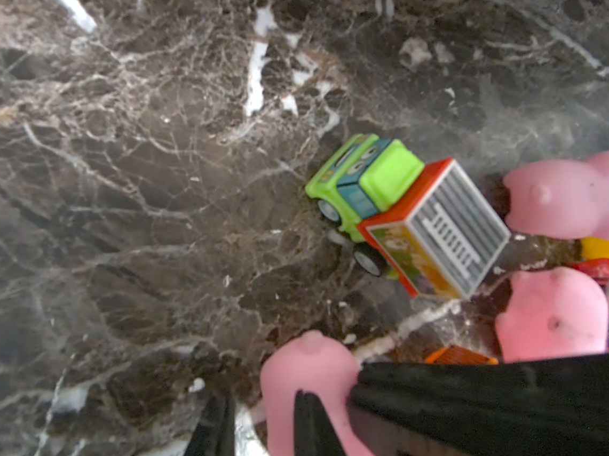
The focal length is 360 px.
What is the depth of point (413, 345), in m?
0.137
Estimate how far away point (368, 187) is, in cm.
10.5
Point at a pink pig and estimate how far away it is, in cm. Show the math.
Pixel: (563, 191)
Edge pixels: (560, 159), (571, 238)
Apparent size = √((571 − 560)² + (238 − 159)²) = 80 px
Real size ≈ 3.0 cm
Distance from the camera = focal length × real size ÷ apparent size = 360 × 3.0 ÷ 80 = 13.5 cm
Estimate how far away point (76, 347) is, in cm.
10.1
